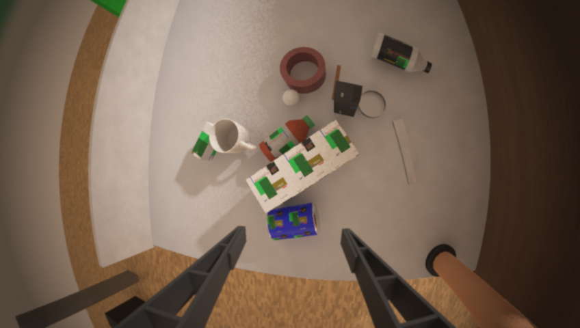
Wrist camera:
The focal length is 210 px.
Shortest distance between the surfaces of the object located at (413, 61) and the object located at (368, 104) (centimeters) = 8.2
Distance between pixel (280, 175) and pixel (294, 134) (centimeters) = 11.0
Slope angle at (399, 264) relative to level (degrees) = 0
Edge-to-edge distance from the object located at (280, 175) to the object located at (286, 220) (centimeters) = 0.7
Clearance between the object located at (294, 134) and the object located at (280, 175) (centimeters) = 0.9
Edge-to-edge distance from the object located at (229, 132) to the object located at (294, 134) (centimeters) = 0.9
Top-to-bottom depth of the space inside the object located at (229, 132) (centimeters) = 8.1
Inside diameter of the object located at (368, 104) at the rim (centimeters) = 6.5
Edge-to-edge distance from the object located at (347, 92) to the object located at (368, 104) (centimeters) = 0.6
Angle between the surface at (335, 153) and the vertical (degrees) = 90
